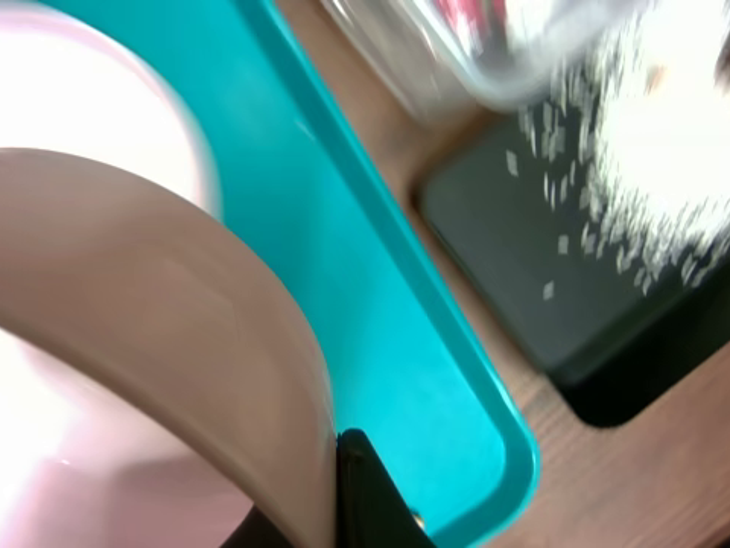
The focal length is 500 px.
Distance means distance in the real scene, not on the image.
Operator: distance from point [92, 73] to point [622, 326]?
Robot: 339 mm
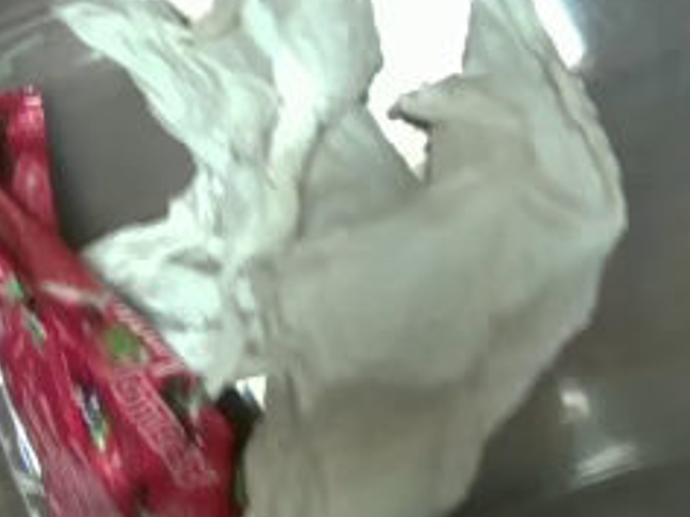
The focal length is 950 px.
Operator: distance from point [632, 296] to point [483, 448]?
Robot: 53 mm
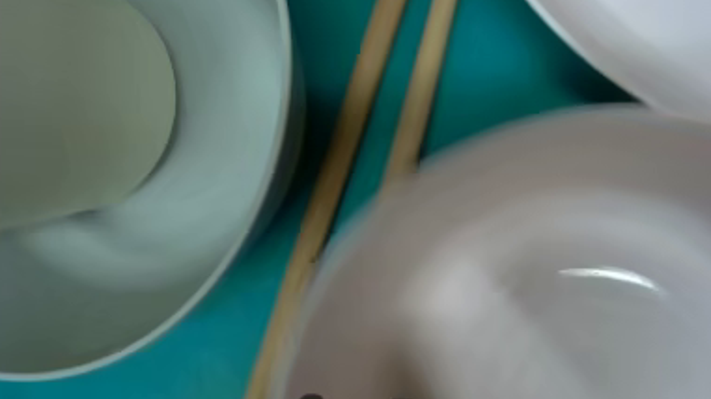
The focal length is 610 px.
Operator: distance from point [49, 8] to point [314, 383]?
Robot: 87 mm
